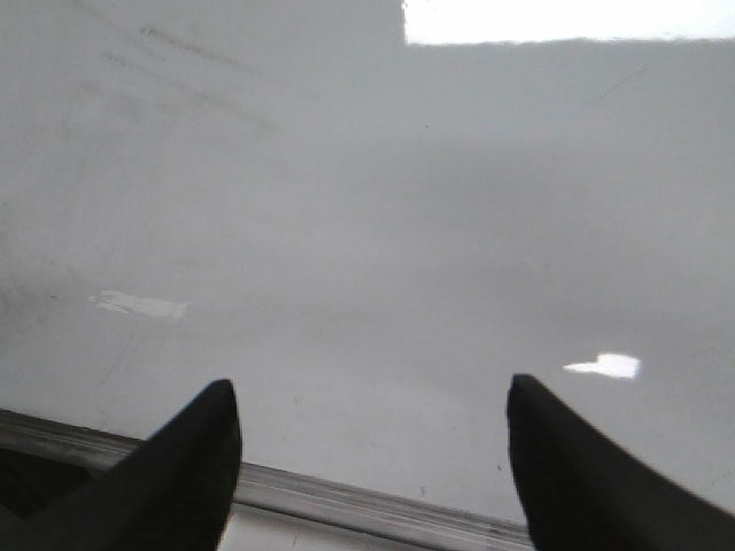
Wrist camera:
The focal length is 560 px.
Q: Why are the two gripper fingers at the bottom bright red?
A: They're not red; they're dark, nearly black.
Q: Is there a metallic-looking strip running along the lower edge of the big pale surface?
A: Yes, a metallic-looking strip runs along its lower edge.
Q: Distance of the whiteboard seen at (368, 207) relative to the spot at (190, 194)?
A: around 4 in
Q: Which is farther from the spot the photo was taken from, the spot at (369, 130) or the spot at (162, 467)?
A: the spot at (369, 130)
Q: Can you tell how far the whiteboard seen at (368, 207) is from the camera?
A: around 11 in
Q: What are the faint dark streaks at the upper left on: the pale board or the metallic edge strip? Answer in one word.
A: Board
